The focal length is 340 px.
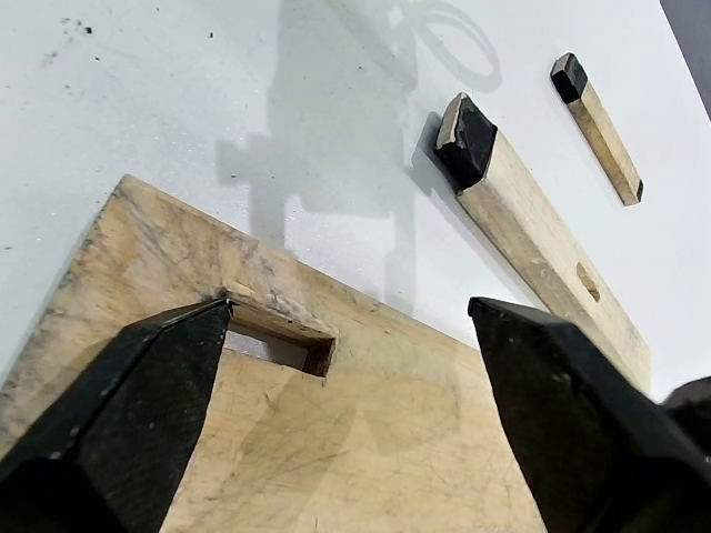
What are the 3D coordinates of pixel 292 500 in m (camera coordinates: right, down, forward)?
(-0.017, 0.062, 0.099)

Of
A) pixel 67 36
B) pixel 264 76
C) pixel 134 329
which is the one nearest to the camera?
pixel 134 329

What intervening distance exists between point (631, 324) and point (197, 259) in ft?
0.893

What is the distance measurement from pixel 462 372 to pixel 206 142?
0.419ft

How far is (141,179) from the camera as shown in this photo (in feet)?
0.328

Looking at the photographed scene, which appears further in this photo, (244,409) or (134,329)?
(244,409)

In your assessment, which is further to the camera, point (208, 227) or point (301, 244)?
point (301, 244)

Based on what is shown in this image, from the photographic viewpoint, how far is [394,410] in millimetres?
121

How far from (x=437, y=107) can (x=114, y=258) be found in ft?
0.521

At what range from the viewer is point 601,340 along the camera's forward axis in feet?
0.691

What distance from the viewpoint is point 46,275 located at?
3.44 inches

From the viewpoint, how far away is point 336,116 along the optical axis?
14.0 centimetres

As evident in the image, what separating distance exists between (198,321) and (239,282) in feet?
0.080

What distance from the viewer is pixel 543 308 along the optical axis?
211 mm

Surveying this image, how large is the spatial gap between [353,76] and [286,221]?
0.075m

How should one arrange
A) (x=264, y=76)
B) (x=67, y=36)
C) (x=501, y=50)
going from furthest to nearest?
(x=501, y=50) → (x=264, y=76) → (x=67, y=36)

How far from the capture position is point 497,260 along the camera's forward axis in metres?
0.191

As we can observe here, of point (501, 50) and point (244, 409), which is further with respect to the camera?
point (501, 50)

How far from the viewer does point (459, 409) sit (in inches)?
5.34

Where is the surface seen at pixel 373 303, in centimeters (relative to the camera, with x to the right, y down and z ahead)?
(0.8, 0.6, 12.2)

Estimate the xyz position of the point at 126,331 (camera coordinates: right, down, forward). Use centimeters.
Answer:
(-4.4, 0.9, 6.7)

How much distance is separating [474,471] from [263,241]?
0.122m

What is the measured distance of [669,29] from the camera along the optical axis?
0.412 metres
